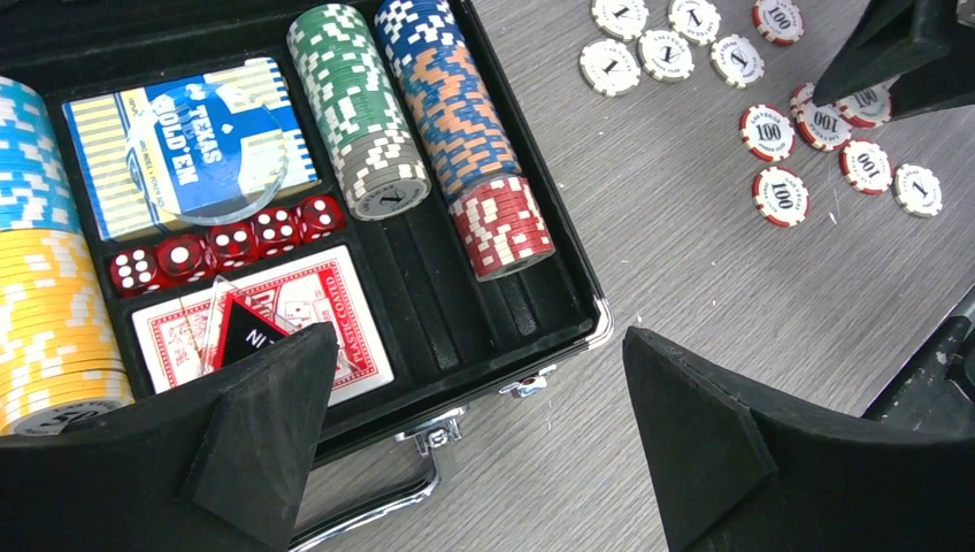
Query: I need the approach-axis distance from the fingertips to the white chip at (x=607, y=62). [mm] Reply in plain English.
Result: Estimated 217 mm.
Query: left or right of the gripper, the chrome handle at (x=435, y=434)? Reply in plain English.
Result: Left, that's it.
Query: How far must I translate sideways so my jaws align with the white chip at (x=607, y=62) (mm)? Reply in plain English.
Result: Approximately 78 mm to the right.
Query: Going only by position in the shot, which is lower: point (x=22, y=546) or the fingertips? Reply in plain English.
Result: Point (x=22, y=546) is lower in the shot.
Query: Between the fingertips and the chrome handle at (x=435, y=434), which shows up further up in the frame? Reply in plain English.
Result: In the frame, the fingertips appear further up.
